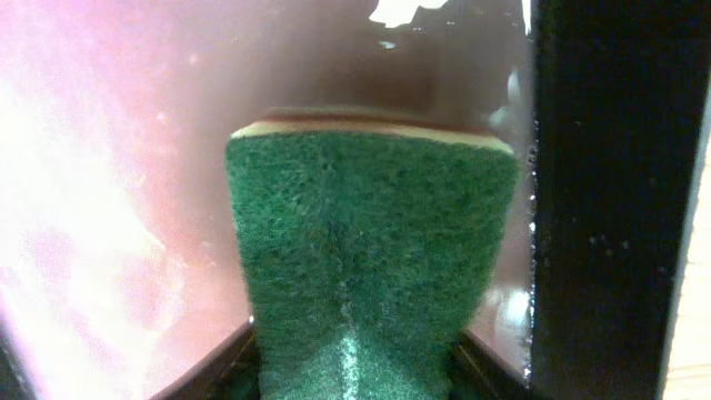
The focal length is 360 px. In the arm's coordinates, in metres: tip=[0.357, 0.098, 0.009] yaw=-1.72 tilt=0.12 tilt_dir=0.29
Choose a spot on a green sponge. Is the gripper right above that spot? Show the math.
Green sponge: pixel (372, 245)
Where the gripper would land: (351, 330)
Gap right in the image ≈ 0.005 m
Gap up in the image ≈ 0.032 m
Image right, in the arm's axes = (cos(yaw), sin(yaw)) = (cos(-1.72), sin(-1.72)) = (-0.149, -0.989)
Image up, in the arm's axes = (-sin(yaw), cos(yaw)) = (0.989, -0.149)
Move = gap right * image right + gap up * image up = 0.005 * (-0.149, -0.989) + 0.032 * (0.989, -0.149) = (0.031, -0.010) m
Goal = tip + move = (0.357, 0.098) + (0.031, -0.010) = (0.388, 0.088) m
Distance to move = sqrt(0.031^2 + (-0.010)^2) = 0.033 m
Lined up (within 0.02 m)? 0.033 >= 0.02, so no
